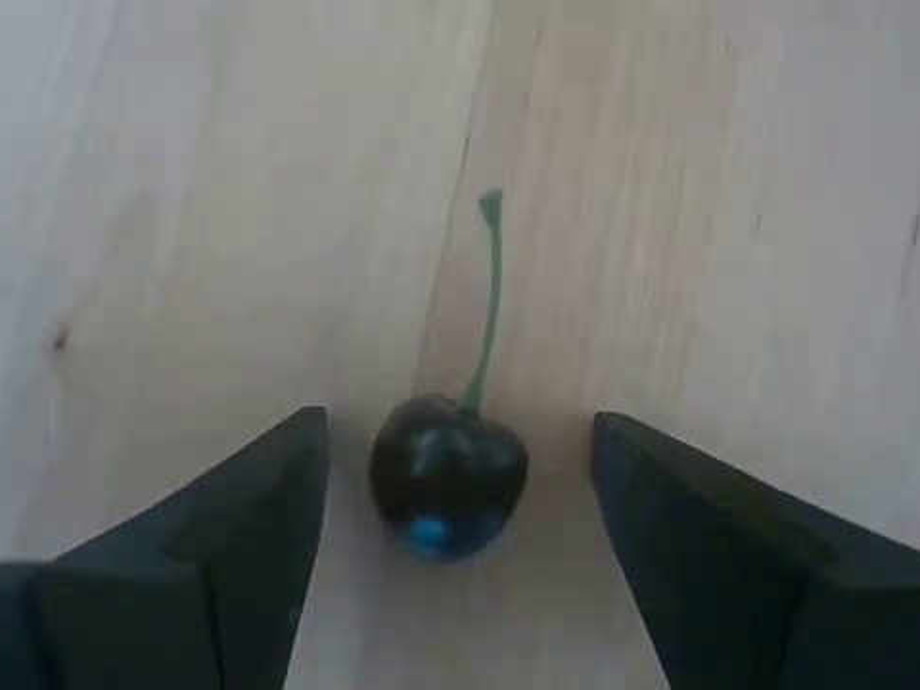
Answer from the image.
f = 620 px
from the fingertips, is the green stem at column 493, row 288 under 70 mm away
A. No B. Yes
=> B
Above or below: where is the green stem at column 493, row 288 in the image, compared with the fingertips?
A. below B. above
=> B
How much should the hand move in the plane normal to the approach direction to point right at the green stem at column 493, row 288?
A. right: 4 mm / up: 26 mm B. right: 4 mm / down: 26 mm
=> A
